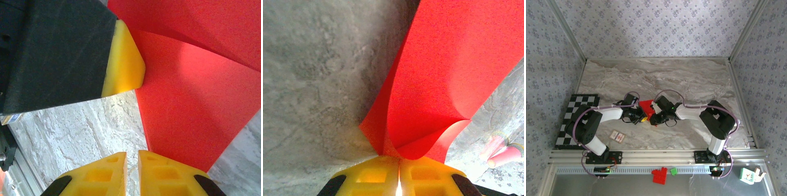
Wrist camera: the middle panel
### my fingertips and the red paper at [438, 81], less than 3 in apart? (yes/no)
yes

